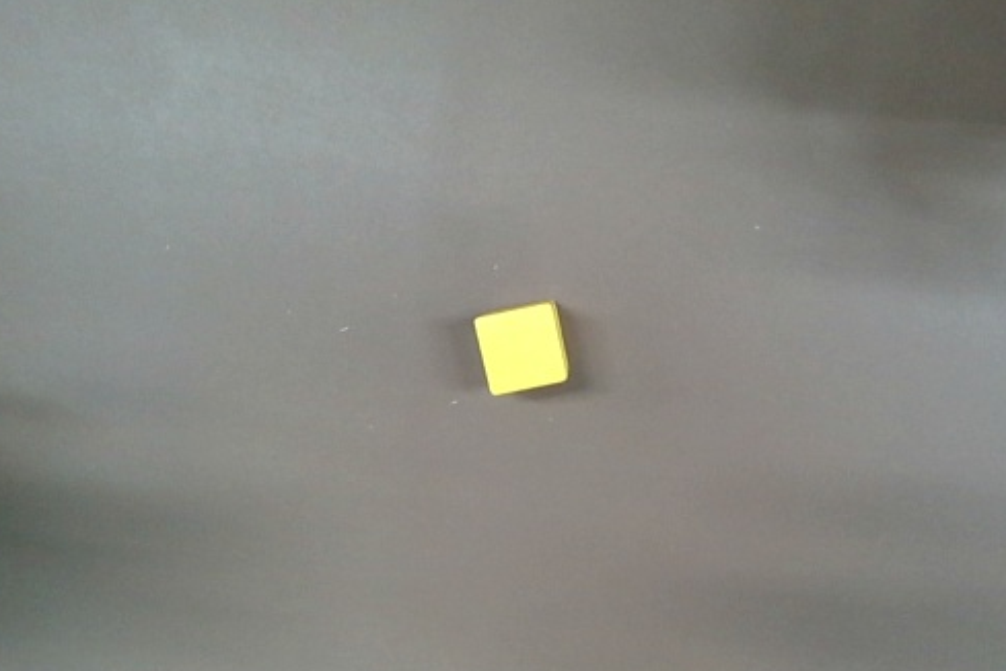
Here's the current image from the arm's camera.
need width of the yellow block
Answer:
55 mm
